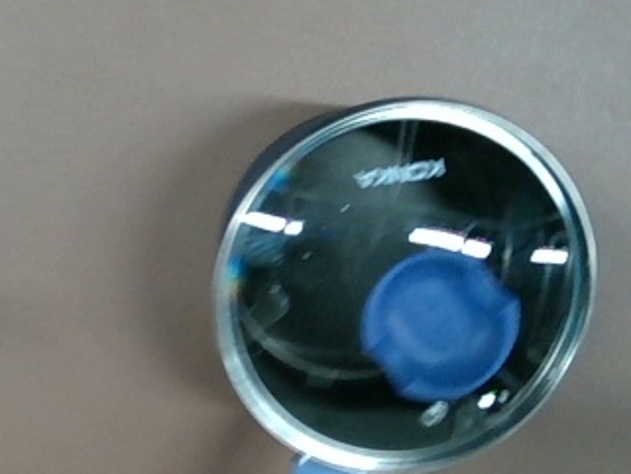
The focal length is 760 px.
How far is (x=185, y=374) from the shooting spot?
42.8 centimetres

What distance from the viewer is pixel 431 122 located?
353 mm

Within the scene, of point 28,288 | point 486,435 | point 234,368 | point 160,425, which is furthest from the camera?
point 160,425

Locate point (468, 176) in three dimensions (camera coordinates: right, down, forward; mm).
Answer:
(72, -28, 379)

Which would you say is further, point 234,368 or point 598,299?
point 598,299

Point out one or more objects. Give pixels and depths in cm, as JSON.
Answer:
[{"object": "lid", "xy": [309, 244], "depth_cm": 38.4}]

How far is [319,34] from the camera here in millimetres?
408

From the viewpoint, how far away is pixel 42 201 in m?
0.397

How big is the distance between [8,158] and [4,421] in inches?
5.95

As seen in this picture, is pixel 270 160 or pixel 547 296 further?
pixel 547 296

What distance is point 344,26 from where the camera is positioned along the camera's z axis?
409 millimetres

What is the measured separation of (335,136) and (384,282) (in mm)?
70

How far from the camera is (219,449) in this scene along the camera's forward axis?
0.440 metres

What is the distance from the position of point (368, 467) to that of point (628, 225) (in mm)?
212

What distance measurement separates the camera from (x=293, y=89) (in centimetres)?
41.1

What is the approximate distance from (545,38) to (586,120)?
0.166ft

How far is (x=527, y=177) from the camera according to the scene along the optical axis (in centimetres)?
35.8

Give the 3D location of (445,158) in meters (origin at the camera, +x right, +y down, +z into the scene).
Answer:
(0.060, -0.036, 0.376)
